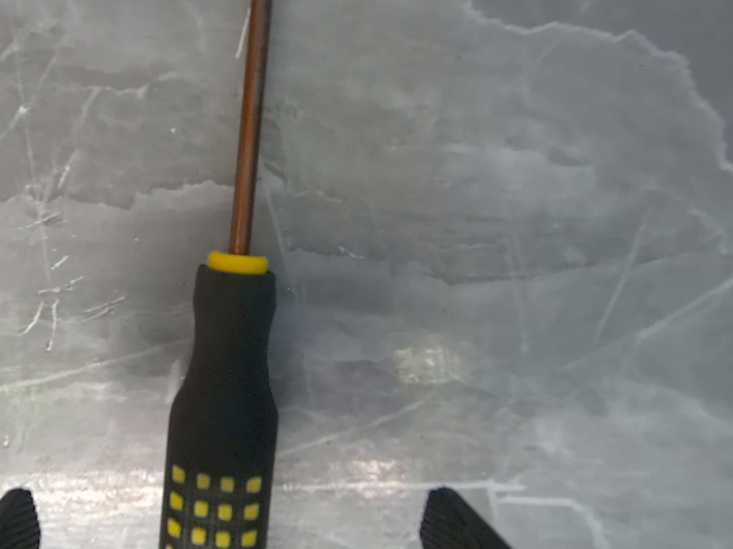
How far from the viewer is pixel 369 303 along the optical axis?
122 mm

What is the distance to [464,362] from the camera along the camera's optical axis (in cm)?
13.0

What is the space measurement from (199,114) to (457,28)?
0.062m

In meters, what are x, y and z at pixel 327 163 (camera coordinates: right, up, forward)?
(-0.010, 0.025, 0.114)

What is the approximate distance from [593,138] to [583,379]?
0.180 ft

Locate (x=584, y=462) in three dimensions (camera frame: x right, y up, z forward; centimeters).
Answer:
(5.2, -4.4, 14.0)

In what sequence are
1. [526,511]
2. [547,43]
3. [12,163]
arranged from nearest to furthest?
[12,163] → [547,43] → [526,511]

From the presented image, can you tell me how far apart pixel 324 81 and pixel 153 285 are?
0.063 m

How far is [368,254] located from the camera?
12.0cm

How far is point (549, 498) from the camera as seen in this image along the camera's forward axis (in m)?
0.140

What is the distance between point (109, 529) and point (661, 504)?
14.3 cm

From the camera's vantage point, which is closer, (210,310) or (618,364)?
(210,310)

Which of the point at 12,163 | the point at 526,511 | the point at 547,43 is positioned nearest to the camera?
the point at 12,163

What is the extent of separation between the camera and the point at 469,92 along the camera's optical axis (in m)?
0.118

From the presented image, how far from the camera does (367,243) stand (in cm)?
11.9

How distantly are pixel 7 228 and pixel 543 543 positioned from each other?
0.158m

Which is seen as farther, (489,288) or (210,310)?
(489,288)

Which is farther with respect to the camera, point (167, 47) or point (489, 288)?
point (489, 288)

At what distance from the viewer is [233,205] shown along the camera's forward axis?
0.110m

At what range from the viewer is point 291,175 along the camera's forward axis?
4.43 inches

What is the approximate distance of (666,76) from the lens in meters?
0.127

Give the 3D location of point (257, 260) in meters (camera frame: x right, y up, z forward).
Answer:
(-0.024, 0.003, 0.101)

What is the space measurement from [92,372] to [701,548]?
0.531 ft
